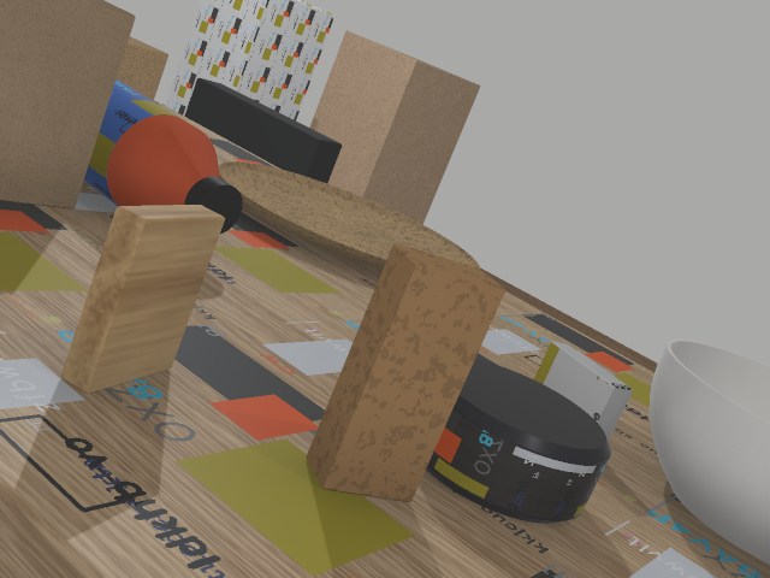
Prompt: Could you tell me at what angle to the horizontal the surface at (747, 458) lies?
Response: 79 degrees

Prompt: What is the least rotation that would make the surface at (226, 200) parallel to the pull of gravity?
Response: 0 degrees

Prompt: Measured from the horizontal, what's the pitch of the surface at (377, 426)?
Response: 90 degrees

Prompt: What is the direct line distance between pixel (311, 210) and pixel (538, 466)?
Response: 44.3 centimetres

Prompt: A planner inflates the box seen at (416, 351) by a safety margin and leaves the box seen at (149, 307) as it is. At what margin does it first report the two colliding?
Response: 6.9 centimetres

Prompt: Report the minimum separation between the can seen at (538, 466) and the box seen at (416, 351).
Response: 1.8 centimetres

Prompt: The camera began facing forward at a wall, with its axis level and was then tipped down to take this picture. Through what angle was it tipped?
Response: 14 degrees

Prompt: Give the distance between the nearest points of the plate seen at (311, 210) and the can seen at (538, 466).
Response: 21.2 centimetres

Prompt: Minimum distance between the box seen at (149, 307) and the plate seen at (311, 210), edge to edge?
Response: 26.4 centimetres

